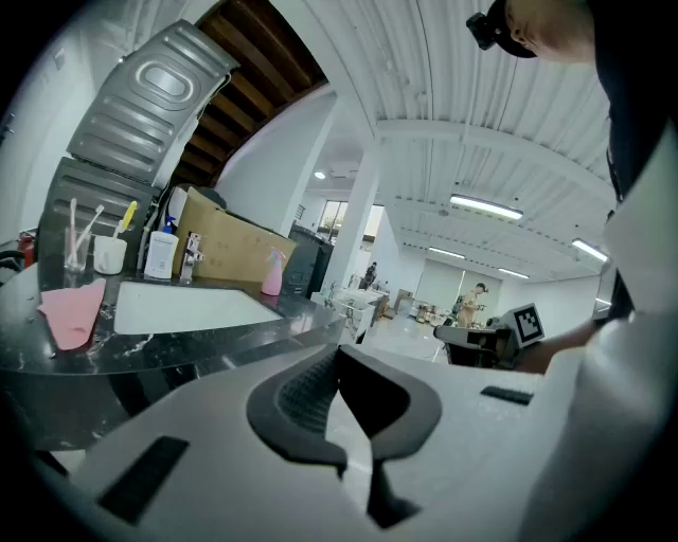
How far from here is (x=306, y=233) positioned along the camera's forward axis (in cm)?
148.2

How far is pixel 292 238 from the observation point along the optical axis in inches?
55.44

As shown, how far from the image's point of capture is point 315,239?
1.657 meters

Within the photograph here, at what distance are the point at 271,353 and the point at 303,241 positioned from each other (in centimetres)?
128.4

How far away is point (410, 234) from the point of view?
178.56 inches

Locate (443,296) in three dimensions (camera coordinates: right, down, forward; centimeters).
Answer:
(331.1, 89.0, 446.2)

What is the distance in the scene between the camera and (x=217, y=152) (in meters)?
1.406

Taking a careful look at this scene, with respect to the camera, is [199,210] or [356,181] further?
[356,181]

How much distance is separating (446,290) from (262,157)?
18.116 ft

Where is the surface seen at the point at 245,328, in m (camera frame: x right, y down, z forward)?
(-0.233, 0.151, 0.354)

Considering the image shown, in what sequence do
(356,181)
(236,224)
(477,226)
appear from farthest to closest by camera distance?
(477,226) → (356,181) → (236,224)

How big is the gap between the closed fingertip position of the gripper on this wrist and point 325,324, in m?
0.463

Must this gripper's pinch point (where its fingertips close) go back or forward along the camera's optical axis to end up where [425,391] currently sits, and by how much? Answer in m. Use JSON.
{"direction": "back", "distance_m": 0.064}

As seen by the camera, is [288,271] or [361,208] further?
[361,208]

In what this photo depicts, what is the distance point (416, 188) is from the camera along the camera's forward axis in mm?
2699

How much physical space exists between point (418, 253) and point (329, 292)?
4288 mm

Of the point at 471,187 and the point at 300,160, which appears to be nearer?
the point at 300,160

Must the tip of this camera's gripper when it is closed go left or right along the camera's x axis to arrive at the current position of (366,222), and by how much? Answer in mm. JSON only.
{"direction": "right", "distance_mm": 337}

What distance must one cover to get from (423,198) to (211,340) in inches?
145.89

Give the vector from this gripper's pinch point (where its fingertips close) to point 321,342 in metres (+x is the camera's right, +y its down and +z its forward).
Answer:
(-0.067, 0.207, 0.422)

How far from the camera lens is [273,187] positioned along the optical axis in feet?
3.983

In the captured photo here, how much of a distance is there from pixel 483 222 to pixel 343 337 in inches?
136.95

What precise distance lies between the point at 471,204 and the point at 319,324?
8.929 feet

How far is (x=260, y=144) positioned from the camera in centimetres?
149.3

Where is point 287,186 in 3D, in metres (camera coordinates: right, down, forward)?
(-0.397, -0.645, 1.140)

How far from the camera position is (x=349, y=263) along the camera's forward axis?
1804mm

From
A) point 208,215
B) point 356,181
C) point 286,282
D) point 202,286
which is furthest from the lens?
point 356,181
